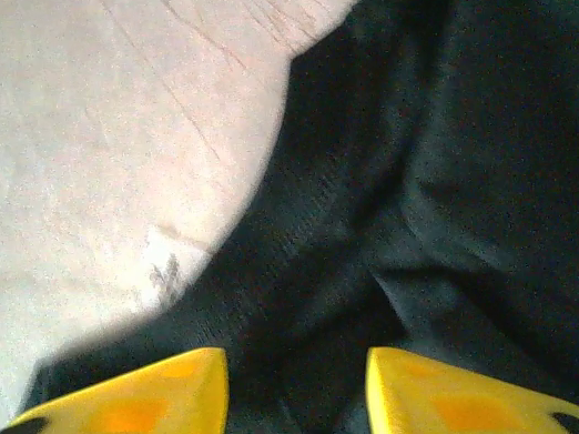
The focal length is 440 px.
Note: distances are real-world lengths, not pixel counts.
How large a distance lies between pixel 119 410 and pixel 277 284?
72 millimetres

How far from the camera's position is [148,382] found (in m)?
0.07

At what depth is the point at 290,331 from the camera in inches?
5.51

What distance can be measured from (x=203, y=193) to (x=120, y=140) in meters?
0.03

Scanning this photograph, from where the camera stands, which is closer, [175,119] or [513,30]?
[513,30]

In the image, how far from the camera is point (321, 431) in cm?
13.2

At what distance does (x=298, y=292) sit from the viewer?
138 millimetres

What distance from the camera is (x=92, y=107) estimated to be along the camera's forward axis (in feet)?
0.46

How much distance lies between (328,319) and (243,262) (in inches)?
1.28

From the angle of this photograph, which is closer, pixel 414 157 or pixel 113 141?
pixel 414 157

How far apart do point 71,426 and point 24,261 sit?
0.11 m

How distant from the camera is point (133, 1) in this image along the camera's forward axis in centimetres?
13.1

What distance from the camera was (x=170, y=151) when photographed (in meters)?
0.14

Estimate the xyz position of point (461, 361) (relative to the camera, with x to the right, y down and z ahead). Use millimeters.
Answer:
(45, 38, 114)

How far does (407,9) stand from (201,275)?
0.10 metres

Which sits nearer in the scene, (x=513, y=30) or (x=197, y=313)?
(x=513, y=30)

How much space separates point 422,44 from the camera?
11.8 cm

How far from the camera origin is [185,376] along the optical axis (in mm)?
77

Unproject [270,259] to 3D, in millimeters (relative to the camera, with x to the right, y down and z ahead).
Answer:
(-6, 13, 140)

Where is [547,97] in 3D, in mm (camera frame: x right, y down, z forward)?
(69, -32, 114)

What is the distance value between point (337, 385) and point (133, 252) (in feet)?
0.26
